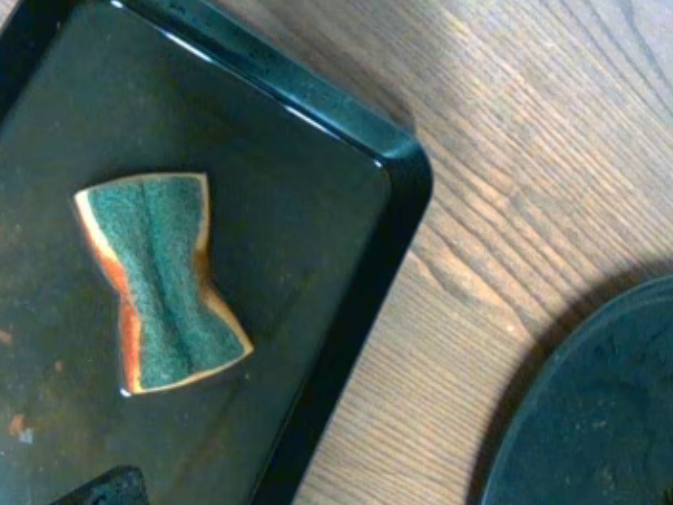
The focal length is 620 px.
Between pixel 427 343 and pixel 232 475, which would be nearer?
pixel 232 475

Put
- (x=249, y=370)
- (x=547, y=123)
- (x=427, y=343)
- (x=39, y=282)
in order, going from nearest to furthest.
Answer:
1. (x=39, y=282)
2. (x=249, y=370)
3. (x=427, y=343)
4. (x=547, y=123)

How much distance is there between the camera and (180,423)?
0.298 meters

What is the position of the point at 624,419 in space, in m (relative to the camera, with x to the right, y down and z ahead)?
(0.191, 0.111, 0.388)

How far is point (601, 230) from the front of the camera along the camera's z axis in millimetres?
391

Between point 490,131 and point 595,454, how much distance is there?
21.6 cm

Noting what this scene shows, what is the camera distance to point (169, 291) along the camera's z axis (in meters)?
0.273

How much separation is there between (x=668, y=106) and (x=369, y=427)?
303mm

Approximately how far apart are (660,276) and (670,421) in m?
0.102

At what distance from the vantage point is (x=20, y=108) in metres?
0.284

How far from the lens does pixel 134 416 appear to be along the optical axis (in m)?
0.292

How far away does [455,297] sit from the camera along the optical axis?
13.92 inches

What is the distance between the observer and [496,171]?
0.367 metres

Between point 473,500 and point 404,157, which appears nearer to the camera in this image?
point 404,157

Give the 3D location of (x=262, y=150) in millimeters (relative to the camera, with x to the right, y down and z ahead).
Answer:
(-35, -50, 318)

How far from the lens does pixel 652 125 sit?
0.411 m

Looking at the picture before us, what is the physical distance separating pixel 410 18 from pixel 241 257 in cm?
16.5

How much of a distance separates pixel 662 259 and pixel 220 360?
30.8 centimetres

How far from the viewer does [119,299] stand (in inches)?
11.49

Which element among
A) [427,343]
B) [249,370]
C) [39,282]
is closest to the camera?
[39,282]

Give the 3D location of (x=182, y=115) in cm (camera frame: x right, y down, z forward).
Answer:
(-7.1, -6.4, 30.6)

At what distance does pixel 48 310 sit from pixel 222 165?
0.101 m

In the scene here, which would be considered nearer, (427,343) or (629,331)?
(427,343)
